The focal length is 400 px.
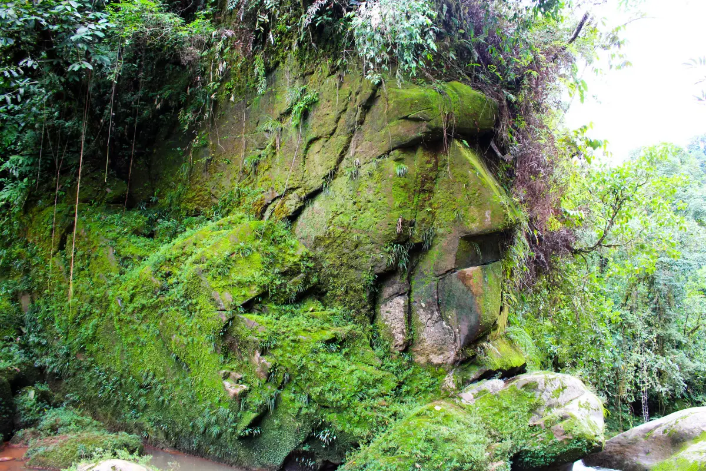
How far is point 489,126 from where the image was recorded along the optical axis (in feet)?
20.2

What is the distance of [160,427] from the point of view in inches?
206

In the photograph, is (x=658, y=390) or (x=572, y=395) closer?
(x=572, y=395)

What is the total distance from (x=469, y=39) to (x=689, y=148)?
22.3 metres

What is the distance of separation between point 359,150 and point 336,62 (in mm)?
1619

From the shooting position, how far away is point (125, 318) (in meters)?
5.87

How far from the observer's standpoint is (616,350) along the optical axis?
10.4m

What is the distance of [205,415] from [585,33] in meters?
8.71

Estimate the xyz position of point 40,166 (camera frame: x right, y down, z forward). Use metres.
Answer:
(-5.88, -1.30, 7.50)

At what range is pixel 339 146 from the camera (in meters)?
6.26

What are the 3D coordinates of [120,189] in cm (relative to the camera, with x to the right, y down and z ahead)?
(-447, -88, 768)

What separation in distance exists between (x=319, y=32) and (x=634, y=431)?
8.08 m

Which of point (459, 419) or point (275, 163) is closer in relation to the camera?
point (459, 419)

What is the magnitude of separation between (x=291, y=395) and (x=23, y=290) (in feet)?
17.8

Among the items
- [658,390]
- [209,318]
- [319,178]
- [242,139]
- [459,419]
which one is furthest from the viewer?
[658,390]

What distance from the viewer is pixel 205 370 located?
16.7 ft

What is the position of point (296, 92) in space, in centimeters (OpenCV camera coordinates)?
(-97, -244, 682)

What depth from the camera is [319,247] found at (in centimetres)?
605

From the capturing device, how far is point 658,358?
11.4 m

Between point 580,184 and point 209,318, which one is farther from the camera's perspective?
point 580,184

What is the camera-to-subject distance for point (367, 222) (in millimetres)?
5762

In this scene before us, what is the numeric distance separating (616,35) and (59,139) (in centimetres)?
1039

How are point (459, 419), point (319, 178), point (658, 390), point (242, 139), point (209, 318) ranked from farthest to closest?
point (658, 390) → point (242, 139) → point (319, 178) → point (209, 318) → point (459, 419)
